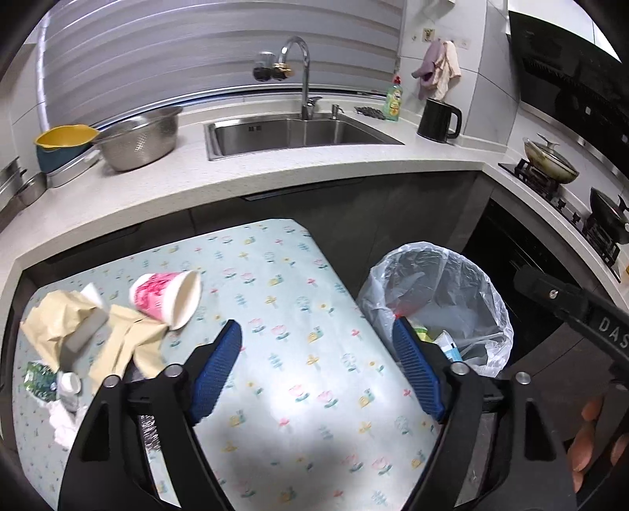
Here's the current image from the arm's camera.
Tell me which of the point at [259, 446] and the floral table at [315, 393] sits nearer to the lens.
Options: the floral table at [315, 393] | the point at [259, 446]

the point at [259, 446]

